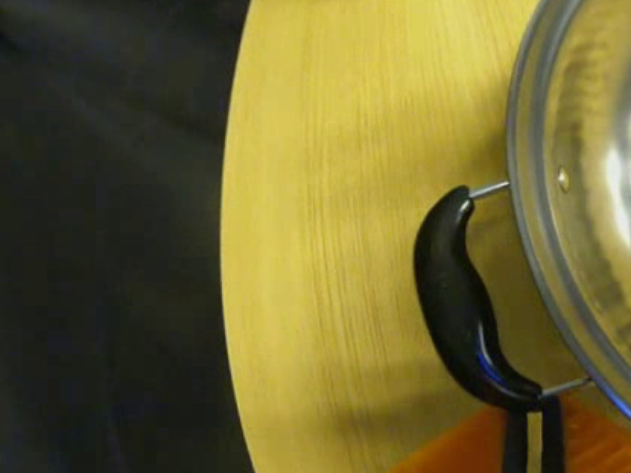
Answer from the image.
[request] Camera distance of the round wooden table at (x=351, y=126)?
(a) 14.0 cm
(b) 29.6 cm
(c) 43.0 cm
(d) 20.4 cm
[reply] b
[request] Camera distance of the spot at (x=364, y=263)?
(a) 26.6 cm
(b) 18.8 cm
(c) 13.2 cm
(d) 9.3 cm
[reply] a
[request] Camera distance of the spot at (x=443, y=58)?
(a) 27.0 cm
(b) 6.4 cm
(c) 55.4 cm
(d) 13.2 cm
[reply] a
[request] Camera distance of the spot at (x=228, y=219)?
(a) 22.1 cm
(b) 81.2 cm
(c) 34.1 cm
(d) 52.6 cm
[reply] c
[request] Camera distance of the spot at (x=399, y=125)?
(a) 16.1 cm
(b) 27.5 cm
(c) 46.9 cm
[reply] b
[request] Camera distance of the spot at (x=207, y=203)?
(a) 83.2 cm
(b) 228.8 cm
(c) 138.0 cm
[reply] a
